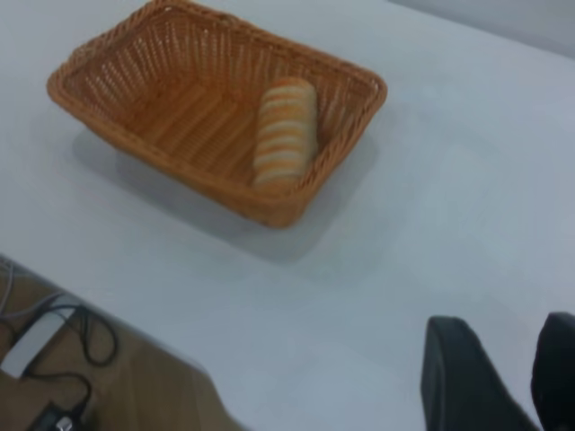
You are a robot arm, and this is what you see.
| depth to pixel (515, 138) (centimeters) | 61.3 |
| basket position in the image | (109, 109) |
| distance camera to pixel (102, 384) (centimeters) | 131.1 |
| the bread depth (from camera) (centimeters) | 53.3 |
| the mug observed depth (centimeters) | not in the image |
